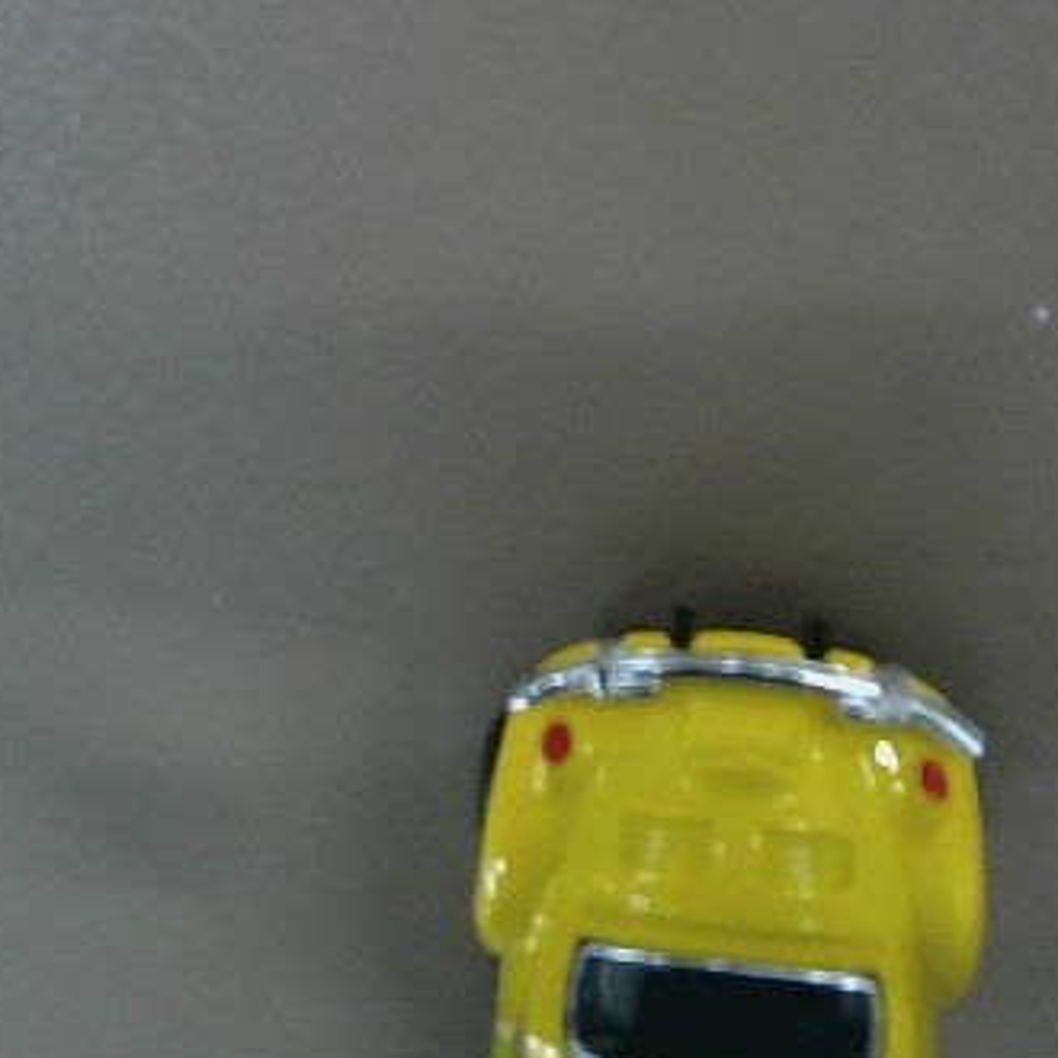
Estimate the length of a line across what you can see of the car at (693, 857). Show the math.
Physical size ≈ 4.6 cm
Endpoints: (479, 857), (982, 857)
Apparent size = 982 − 479 = 503 px
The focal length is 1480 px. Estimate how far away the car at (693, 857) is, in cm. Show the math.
Distance from the camera = focal length × physical size ÷ apparent size = 1480 × 4.6 ÷ 503 = 13.5 cm
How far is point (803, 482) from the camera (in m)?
0.139
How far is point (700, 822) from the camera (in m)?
0.130
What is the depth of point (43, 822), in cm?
18.1
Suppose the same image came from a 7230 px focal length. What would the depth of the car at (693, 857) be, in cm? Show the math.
Distance from the camera = focal length × physical size ÷ apparent size = 7230 × 4.6 ÷ 503 = 66.1 cm
